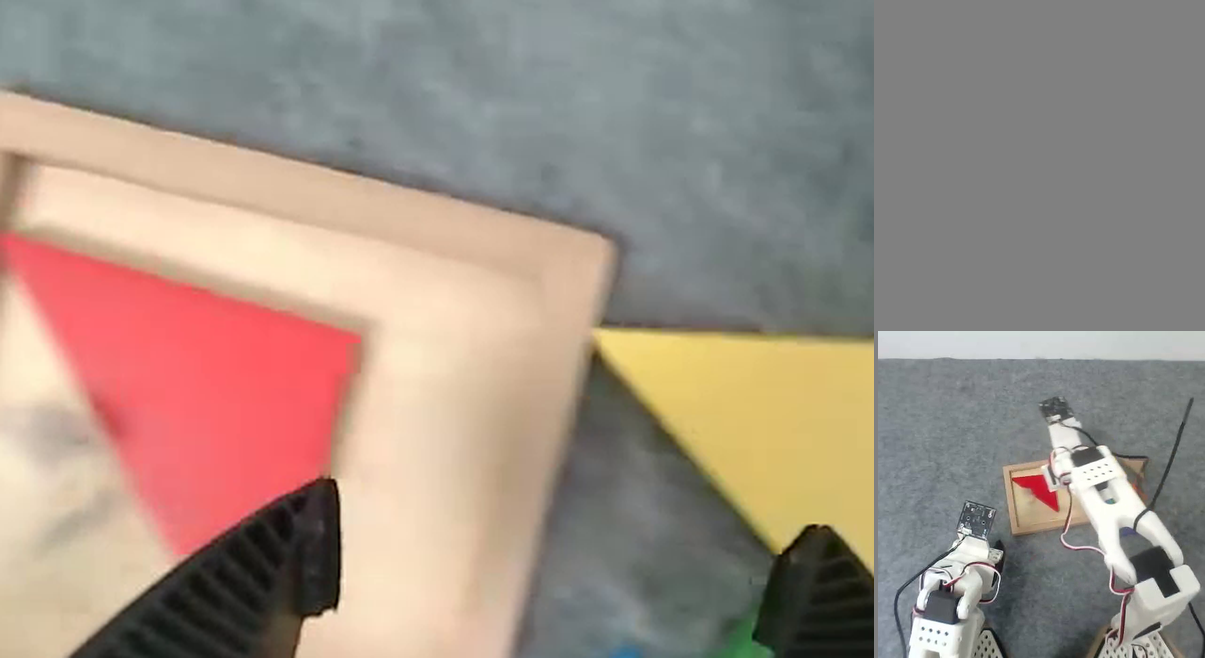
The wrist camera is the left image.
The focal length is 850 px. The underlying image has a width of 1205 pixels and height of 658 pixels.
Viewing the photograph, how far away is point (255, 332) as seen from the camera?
0.155 m

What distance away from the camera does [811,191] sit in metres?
0.165

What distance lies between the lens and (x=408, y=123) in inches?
6.43

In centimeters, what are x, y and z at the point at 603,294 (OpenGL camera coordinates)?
(3.2, 0.6, -16.3)

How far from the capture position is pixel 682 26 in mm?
165

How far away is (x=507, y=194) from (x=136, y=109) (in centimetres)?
7.2

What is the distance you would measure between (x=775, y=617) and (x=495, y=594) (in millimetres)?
59

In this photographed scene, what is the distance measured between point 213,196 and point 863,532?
0.132m

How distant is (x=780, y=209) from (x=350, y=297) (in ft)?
0.273

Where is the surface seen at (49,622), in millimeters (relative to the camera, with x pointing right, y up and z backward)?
(-74, -56, -157)

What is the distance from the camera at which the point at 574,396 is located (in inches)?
6.27

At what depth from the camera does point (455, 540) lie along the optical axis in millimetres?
158

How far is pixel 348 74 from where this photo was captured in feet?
0.536

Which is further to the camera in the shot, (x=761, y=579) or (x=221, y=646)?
(x=761, y=579)

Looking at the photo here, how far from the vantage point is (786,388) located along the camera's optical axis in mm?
155

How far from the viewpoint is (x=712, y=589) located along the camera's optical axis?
0.533 feet

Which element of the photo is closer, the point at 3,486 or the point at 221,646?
the point at 221,646

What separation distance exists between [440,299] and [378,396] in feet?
0.072

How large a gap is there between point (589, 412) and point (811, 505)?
0.043 m

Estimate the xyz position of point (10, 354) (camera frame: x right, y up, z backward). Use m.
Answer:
(-0.080, -0.005, -0.157)

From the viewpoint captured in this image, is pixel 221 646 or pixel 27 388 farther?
pixel 27 388
